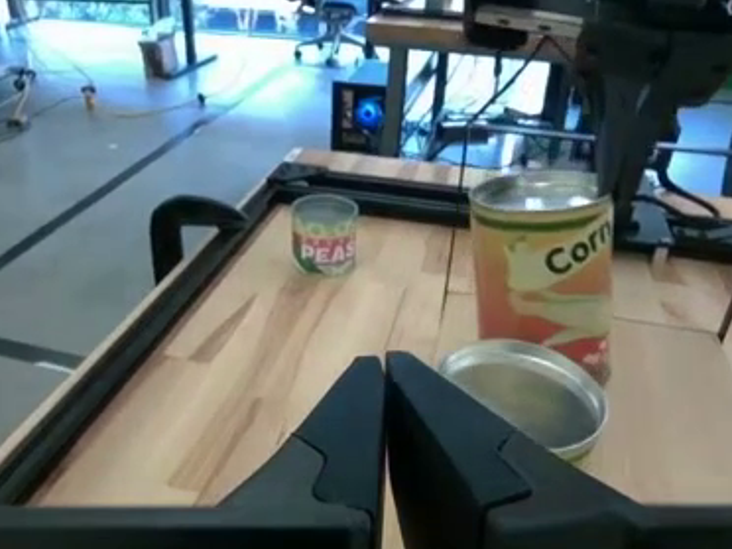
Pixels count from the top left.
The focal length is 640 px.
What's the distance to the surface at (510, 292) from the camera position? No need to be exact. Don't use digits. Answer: thirty-two centimetres
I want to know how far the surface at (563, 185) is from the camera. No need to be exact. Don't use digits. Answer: thirty-three centimetres
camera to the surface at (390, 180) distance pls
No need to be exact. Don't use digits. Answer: seventy-eight centimetres
